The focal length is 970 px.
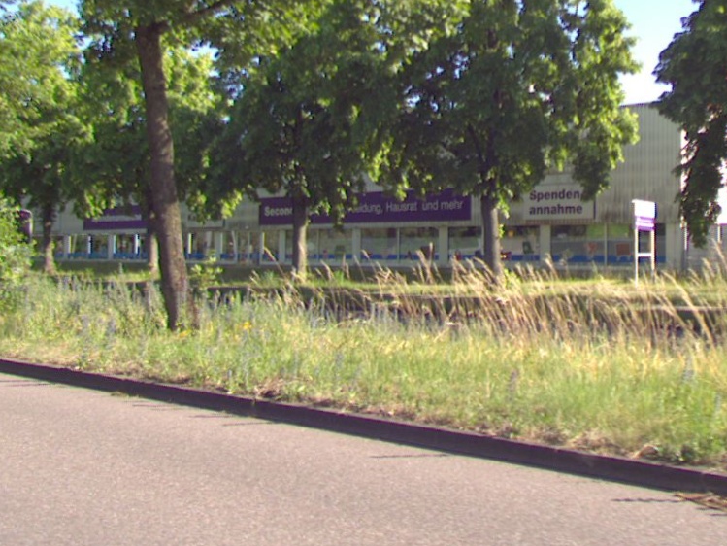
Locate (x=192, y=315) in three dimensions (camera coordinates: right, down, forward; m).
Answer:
(-2.22, 0.53, 12.87)

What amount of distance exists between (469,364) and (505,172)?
75.5 ft

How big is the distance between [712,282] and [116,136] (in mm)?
26225

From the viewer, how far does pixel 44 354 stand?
1139 cm

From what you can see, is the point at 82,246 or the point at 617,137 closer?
the point at 617,137

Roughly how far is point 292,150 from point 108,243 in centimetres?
3026

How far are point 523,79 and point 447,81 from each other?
440 centimetres

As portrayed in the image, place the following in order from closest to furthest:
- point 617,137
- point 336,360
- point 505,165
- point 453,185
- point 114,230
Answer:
point 336,360
point 505,165
point 617,137
point 453,185
point 114,230

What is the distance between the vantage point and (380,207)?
1887 inches

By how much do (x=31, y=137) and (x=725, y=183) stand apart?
54.3ft

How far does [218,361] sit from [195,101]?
3608cm

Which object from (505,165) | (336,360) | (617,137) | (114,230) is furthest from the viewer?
(114,230)

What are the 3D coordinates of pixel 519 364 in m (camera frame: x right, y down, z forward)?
(1.40, 0.79, 8.59)

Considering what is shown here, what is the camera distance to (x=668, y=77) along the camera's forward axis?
2734cm

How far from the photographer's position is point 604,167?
2996 cm

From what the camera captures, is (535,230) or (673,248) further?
(535,230)

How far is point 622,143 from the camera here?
33.9m

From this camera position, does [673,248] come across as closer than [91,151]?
Yes

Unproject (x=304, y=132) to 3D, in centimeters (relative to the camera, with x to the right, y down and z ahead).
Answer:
(-228, -540, 3816)

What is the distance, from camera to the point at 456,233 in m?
46.2

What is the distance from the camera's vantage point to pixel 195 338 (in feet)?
39.4

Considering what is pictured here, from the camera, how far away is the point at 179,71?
44.2m

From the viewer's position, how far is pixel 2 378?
10756mm
